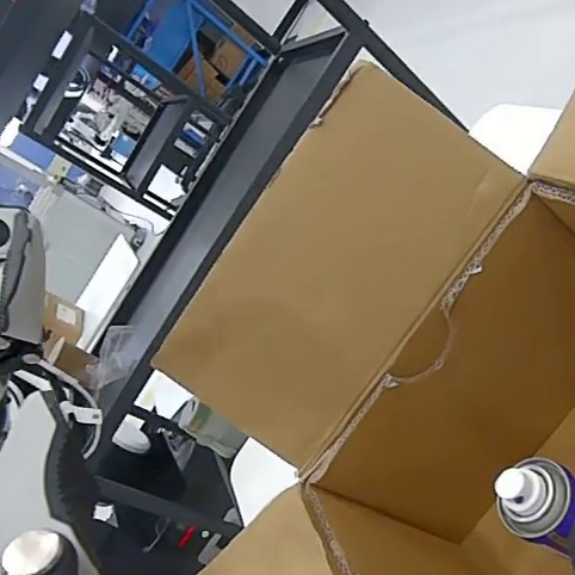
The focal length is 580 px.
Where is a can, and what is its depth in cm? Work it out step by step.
Position in the image: (537, 499)
Edges: (525, 540), (547, 460)
Size in pixels = sqrt((547 - 525)^2 + (540 - 460)^2) = 83 px
True size: about 4.3 cm
Depth = focal length * true size / size in pixels = 580 * 4.3 / 83 = 30.0 cm
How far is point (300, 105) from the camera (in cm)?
81.9
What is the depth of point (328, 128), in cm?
33.5
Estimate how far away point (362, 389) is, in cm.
36.2
